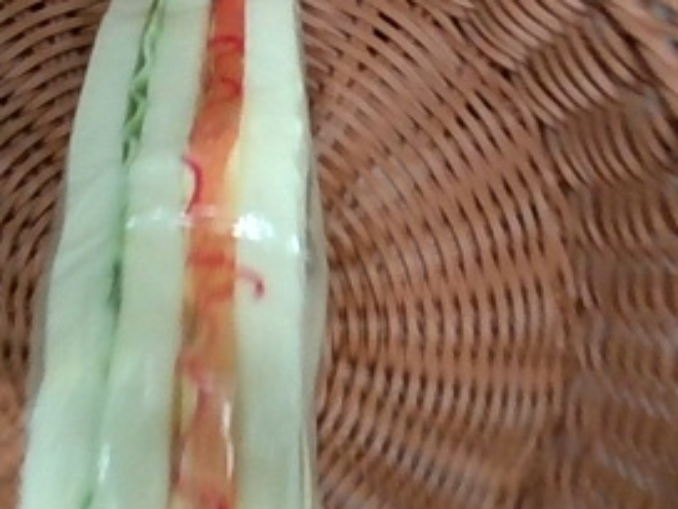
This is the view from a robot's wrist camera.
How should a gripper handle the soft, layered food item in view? Gently, without squeezing it.
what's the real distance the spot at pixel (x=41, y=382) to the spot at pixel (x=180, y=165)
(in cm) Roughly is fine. 5 cm
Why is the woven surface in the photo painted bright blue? It is not blue; it is brown.
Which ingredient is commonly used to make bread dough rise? Yeast.
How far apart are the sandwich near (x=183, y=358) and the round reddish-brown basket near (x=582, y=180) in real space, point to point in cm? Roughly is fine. 13 cm
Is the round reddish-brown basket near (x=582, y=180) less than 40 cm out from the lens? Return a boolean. true
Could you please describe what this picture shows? The picture shows a close view of a white-bread sandwich with green and orange-red layers, wrapped in clear film, against a brown woven basket.
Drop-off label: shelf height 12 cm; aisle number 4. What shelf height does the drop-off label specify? The label specifies a shelf height of 12 cm.
